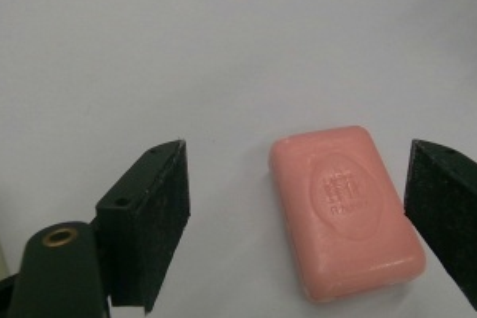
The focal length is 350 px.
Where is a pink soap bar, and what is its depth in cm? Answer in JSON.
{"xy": [358, 250], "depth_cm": 14.2}
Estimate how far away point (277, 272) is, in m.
0.163
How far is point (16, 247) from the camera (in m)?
0.166
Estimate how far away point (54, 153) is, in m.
0.194
